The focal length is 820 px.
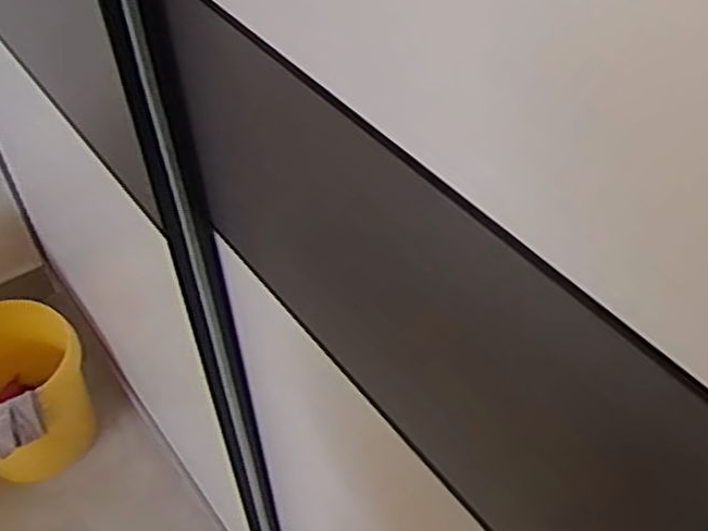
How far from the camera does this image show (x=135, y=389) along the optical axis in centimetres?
149.0

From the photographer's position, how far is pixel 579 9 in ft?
2.717

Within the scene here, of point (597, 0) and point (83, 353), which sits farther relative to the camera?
point (83, 353)

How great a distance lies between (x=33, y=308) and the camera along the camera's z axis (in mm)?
1379

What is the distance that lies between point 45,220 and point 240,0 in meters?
0.778

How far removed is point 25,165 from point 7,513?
2.045 ft

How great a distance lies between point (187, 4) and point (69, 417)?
99.8cm

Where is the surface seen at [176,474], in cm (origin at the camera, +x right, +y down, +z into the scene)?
(-32.4, 38.3, 150.0)

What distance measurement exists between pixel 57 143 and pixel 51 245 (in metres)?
0.284

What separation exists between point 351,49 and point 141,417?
37.73 inches

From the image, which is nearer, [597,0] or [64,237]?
[597,0]

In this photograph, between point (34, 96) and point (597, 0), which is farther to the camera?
point (34, 96)

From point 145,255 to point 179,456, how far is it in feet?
1.281

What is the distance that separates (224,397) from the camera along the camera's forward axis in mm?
928

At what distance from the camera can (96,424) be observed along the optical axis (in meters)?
1.472

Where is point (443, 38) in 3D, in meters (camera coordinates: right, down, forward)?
(0.087, -0.220, 0.794)

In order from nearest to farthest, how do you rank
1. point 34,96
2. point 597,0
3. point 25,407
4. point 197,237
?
1. point 197,237
2. point 597,0
3. point 34,96
4. point 25,407

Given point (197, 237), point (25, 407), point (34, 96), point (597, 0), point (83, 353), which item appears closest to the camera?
point (197, 237)

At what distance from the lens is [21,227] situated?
55.97 inches

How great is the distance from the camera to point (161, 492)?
147.0cm

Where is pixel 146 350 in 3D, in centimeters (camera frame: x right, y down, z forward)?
(-37.2, 15.3, 147.0)

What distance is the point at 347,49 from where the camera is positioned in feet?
2.518

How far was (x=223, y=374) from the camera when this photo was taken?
90.3cm
